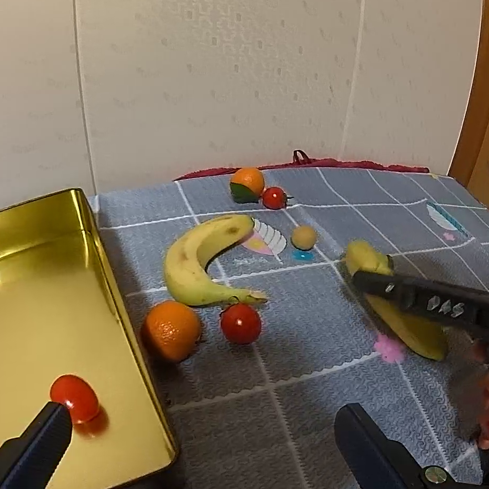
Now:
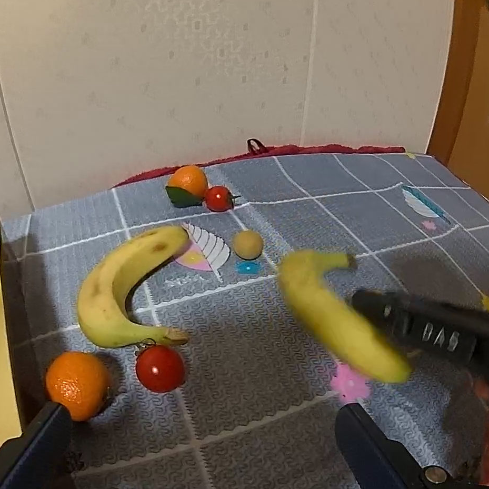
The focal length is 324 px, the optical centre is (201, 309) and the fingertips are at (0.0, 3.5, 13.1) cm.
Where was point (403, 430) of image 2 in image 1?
[431, 389]
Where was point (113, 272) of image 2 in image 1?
[196, 245]
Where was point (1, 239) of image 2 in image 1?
[86, 209]
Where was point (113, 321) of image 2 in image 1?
[202, 281]
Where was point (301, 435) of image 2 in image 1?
[354, 385]
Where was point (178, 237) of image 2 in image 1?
[247, 223]
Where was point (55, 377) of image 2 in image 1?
[158, 319]
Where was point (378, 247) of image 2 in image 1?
[406, 249]
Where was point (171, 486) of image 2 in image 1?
[251, 420]
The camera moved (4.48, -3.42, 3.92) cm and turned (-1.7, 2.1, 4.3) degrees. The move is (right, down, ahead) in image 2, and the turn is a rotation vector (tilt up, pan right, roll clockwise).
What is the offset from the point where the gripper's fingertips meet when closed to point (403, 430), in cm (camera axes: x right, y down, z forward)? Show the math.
In image 1: (431, 389)
Lens distortion: too large to triangulate
Estimated depth ≈ 16.8 cm
Right of the camera ≈ 13.0 cm
Down from the camera ≈ 7.8 cm
From the fingertips = (right, down, depth) − fingertips = (13.0, 7.8, 16.8) − (0.0, 3.5, 13.1) = (13.0, 4.3, 3.7) cm
If I closed now, would that point be between the fingertips? no
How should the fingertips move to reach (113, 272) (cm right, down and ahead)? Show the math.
In image 1: (196, 245)
Lens distortion: small
With the camera's turn undone = (196, 245) rotated by (1.7, -2.1, -4.3) degrees = (179, 236)
Shift in x = 179 − 113 = 66 px
Pixels from centre = 179 − 201 = -22 px
Depth = (focal length × move right − pixels from centre × move ahead) / shift = (324 × 4.48 − (-22) × 3.92) / 66 = (1451.52 − (-86.24)) / 66 = 1537.76 / 66 = 23.3 cm
Right of the camera ≈ -6.5 cm
Down from the camera ≈ -2.7 cm
From the fingertips = (right, down, depth) − fingertips = (-6.5, -2.7, 23.3) − (0.0, 3.5, 13.1) = (-6.5, -6.2, 10.2) cm
If I closed now, would that point be between the fingertips? no
